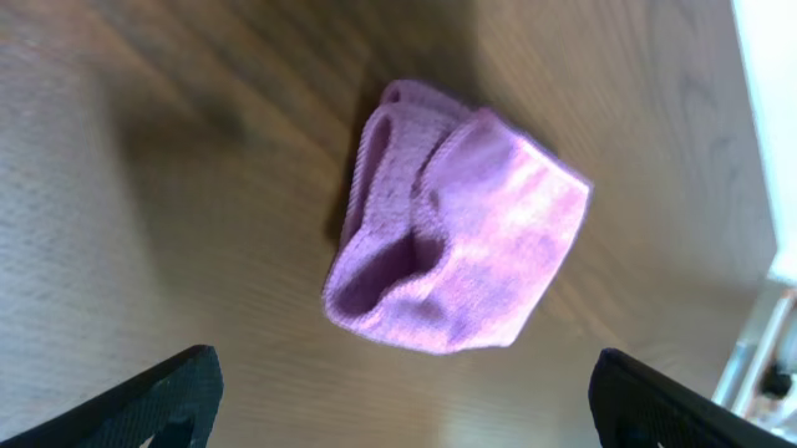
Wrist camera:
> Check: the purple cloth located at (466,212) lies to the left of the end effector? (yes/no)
No.
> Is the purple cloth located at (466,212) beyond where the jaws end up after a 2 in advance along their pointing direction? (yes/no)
Yes.
